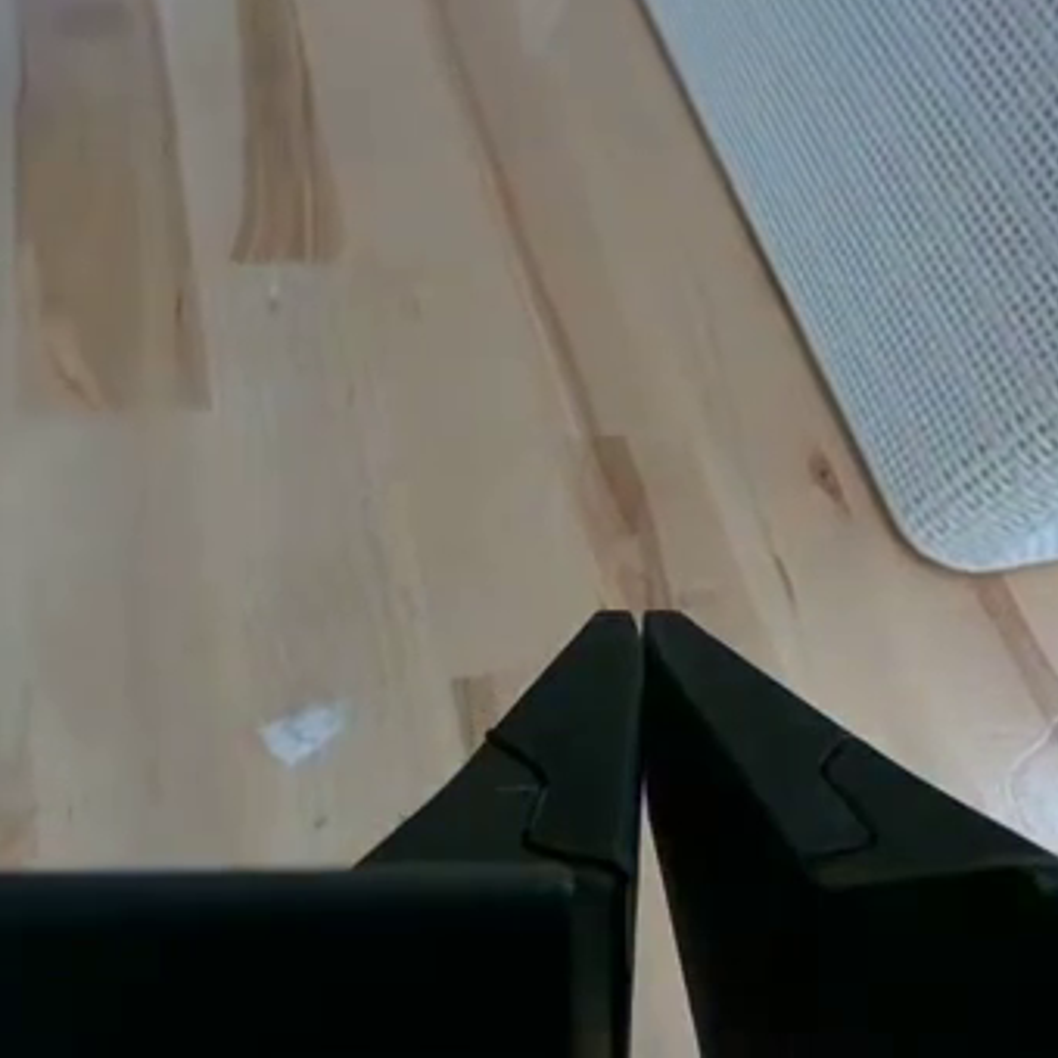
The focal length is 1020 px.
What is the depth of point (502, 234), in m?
0.315
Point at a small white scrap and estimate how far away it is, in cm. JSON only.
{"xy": [297, 735], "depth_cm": 21.9}
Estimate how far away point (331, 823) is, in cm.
21.2
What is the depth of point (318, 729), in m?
0.221
